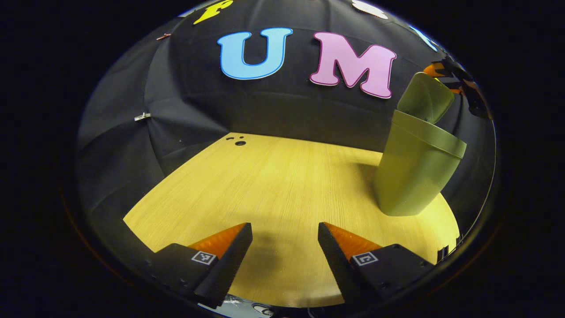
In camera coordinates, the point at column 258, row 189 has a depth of 39 centimetres.
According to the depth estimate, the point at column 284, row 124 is 64 centimetres from the camera.
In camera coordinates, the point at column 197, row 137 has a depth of 71 centimetres.
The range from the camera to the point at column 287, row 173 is 47 centimetres.
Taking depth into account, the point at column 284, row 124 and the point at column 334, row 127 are 24 centimetres apart.
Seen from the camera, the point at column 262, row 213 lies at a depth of 31 centimetres.
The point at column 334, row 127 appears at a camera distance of 60 centimetres.
